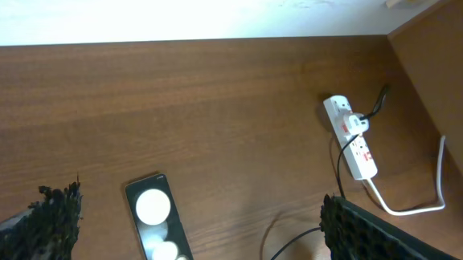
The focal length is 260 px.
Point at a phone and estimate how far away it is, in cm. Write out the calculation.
Location: (156, 219)
Edge pixels: (136, 229), (178, 215)
Span in pixels = √((178 − 136)² + (229 − 215)²) = 44 px
True span ≈ 6.9 cm
Distance = focal length × true span / span in pixels = 260 × 6.9 / 44 = 40.8 cm
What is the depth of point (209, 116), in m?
0.536
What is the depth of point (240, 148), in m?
0.535
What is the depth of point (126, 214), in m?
0.419
